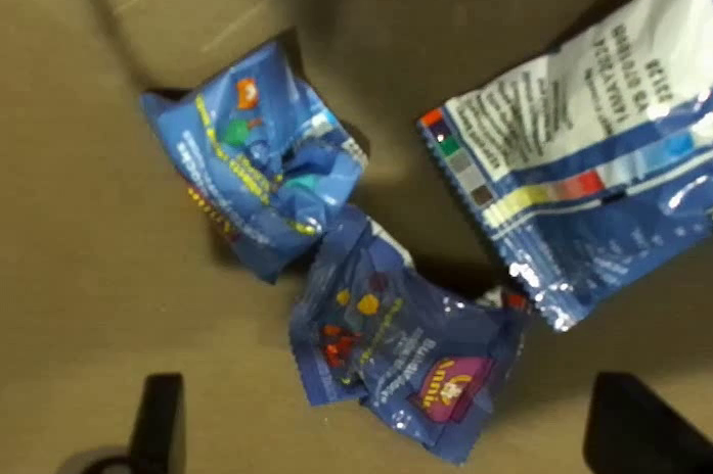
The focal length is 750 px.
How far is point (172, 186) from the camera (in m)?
0.243
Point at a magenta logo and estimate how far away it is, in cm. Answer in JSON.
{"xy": [452, 388], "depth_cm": 22.5}
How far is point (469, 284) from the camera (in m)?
0.225
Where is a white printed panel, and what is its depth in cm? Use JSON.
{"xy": [608, 81], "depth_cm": 16.3}
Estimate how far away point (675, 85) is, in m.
0.157
